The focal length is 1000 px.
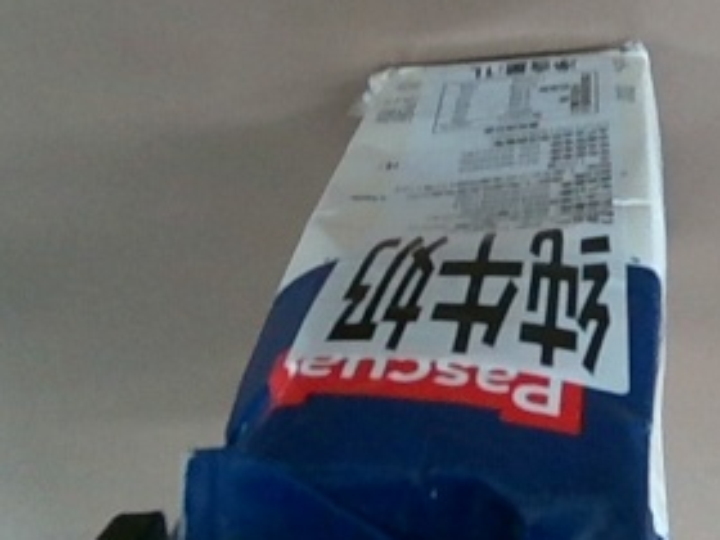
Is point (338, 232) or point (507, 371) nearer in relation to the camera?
point (507, 371)

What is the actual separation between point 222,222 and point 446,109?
0.087 meters

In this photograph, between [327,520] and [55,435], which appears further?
[55,435]

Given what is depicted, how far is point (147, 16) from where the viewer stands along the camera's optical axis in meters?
0.261

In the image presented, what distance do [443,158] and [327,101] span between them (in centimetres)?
6.8

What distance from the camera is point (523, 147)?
0.677ft

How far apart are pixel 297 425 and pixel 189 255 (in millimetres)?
168

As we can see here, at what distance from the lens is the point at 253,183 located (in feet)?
0.933

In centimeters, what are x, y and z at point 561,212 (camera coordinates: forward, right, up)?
(18.0, 3.7, 1.0)

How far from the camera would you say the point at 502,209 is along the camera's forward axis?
18.4cm

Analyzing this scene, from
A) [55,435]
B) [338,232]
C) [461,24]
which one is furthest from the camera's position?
[55,435]

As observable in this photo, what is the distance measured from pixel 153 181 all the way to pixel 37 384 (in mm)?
84

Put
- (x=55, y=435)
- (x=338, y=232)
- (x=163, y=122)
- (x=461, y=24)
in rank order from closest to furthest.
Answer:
(x=338, y=232) < (x=461, y=24) < (x=163, y=122) < (x=55, y=435)

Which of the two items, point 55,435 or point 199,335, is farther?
point 55,435

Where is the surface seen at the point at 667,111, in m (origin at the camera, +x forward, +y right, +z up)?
(0.258, 0.083, 0.042)

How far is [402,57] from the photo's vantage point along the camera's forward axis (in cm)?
25.9

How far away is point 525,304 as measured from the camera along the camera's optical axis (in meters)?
0.156

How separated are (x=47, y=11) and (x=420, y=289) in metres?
0.150

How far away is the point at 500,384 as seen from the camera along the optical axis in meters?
0.140

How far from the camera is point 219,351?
0.317 metres

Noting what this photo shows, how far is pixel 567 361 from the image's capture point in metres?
0.143

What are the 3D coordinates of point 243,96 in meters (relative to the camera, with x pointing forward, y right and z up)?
(0.270, -0.030, 0.046)

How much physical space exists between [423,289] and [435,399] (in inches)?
1.14
